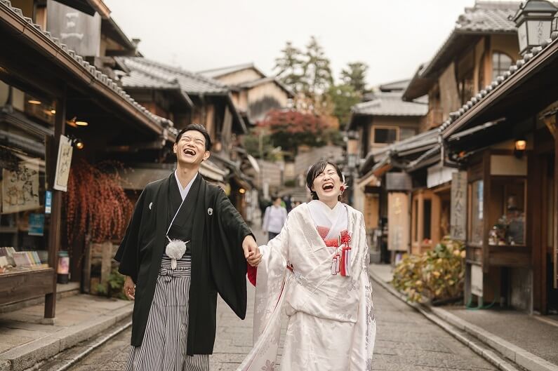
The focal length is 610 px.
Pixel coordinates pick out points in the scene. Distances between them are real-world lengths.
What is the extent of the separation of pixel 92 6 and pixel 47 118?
242 cm

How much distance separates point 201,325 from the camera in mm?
4418

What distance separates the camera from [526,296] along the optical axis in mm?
10539

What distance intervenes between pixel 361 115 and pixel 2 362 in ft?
86.8

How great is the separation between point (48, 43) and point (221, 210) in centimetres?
328

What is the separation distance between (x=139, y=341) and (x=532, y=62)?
515 cm

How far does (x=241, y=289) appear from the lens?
15.5 ft

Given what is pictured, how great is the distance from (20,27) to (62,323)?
4098mm

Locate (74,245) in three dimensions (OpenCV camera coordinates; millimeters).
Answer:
(-4015, 1169, 11859)

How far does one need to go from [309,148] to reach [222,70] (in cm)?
910

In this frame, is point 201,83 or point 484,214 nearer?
point 484,214

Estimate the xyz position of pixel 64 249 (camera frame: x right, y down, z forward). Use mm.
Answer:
(-4214, 1253, 11875)

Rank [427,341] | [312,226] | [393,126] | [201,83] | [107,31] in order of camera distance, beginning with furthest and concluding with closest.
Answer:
[393,126], [201,83], [107,31], [427,341], [312,226]

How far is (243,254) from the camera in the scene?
4.68 metres

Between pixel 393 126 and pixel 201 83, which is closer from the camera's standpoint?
pixel 201 83

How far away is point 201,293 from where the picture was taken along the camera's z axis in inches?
175

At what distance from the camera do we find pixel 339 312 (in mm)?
4895

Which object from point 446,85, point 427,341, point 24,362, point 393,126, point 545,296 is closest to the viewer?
point 24,362

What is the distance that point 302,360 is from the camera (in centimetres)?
481

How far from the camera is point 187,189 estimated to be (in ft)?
15.1

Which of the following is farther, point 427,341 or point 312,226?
point 427,341

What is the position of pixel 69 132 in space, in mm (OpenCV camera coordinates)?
(-4030, -1024, 11625)

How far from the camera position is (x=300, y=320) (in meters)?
4.93
